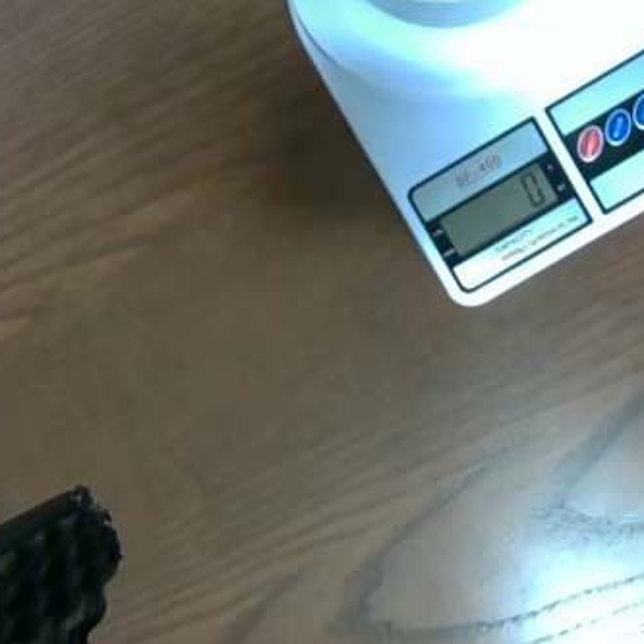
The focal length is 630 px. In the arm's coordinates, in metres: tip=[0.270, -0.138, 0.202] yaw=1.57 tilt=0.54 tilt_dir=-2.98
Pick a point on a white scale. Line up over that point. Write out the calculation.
White scale: at (561, 161)
Going straight down, the gripper lands at: (450, 419)
Error right in the picture ≈ 0.050 m
Error up in the picture ≈ 0.118 m
Picture right, in the arm's axes = (cos(yaw), sin(yaw)) = (cos(1.57), sin(1.57)) = (0.001, 1.000)
Picture up, in the arm's axes = (-sin(yaw), cos(yaw)) = (-1.000, 0.001)
Move = error right · picture right + error up · picture up = 0.050 · (0.001, 1.000) + 0.118 · (-1.000, 0.001) = (-0.118, 0.050) m
Target = tip + move = (0.270, -0.138) + (-0.118, 0.050) = (0.152, -0.088) m
Distance to move = √((-0.118)² + 0.050²) = 0.128 m
Lined up already (within 0.02 m)? 0.128 ≥ 0.02, so no
